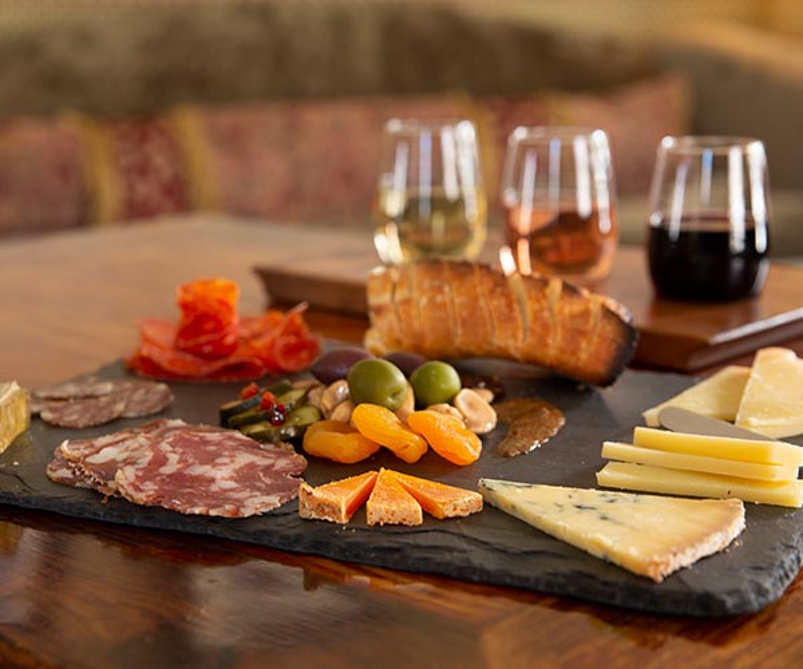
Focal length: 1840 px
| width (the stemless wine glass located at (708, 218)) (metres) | 0.073 |
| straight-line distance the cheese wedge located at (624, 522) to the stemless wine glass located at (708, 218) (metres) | 0.397 |
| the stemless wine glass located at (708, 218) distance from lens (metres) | 1.142 |
